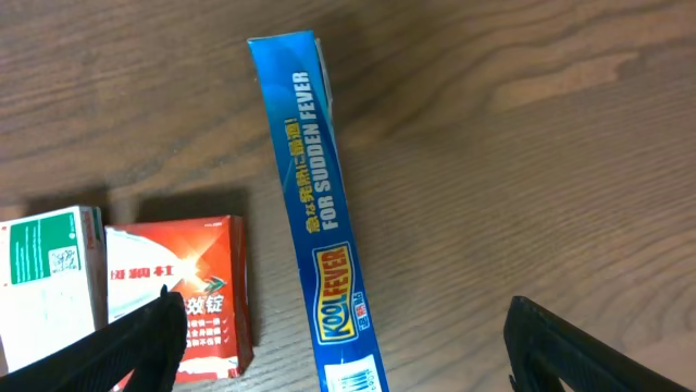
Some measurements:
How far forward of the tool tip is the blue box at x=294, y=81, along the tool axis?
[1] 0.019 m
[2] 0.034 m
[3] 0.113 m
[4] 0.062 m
4
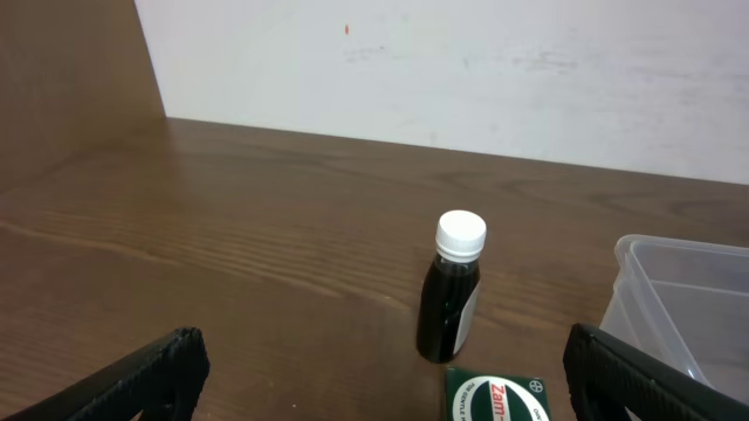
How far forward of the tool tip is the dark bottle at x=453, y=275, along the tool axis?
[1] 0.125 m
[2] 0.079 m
1
